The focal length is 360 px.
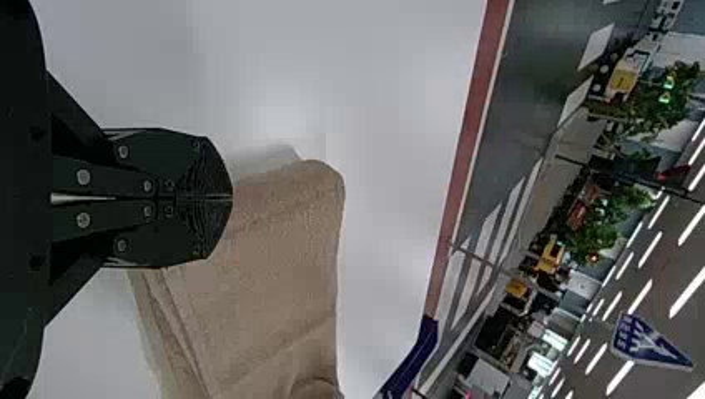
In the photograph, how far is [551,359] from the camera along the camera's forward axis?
27.175 feet

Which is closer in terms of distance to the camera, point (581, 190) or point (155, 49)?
point (155, 49)

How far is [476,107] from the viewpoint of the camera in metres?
2.853

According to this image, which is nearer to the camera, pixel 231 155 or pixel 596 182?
pixel 231 155

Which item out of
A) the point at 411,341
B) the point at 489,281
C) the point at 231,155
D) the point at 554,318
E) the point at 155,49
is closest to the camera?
the point at 155,49

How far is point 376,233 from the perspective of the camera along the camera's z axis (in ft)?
1.654

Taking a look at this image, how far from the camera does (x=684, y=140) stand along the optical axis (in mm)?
8297

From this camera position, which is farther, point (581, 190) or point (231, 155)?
point (581, 190)

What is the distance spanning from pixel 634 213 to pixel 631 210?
0.166 meters

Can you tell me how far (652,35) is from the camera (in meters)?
8.435

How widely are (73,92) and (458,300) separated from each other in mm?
5266

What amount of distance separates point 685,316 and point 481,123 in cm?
463.1

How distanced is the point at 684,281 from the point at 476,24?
726.2 cm

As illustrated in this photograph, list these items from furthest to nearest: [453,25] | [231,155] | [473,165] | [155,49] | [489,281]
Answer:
[489,281] > [473,165] > [453,25] > [231,155] > [155,49]

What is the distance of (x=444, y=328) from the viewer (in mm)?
5026

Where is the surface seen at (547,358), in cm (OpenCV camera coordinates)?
(455.0, 374.4, 832.2)

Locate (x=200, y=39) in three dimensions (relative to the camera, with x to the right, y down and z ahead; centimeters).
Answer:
(-9.3, -9.7, 21.8)

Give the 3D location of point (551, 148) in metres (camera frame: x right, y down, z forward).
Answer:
(3.247, -0.805, 5.859)

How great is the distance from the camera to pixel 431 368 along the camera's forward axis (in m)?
5.439

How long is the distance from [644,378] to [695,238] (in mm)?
2475

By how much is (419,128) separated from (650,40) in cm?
1110.2

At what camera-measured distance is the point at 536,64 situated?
3575 millimetres

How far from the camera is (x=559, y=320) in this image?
336.97 inches
